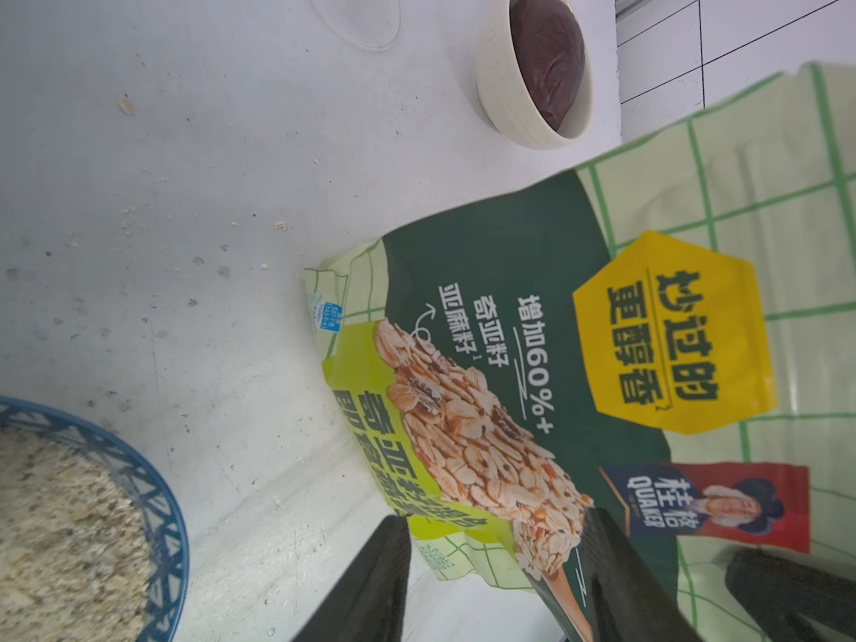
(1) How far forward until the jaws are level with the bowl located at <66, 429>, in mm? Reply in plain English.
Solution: The remaining forward travel before the fingers are even with the bowl located at <66, 429> is 16 millimeters.
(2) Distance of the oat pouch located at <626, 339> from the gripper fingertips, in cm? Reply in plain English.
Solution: Measured at the fingertips, my distance to the oat pouch located at <626, 339> is 5.9 centimeters.
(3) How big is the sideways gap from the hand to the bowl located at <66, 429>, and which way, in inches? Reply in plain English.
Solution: Lining my fingers up with the bowl located at <66, 429> takes a sideways move of 4.6 inches to the left.
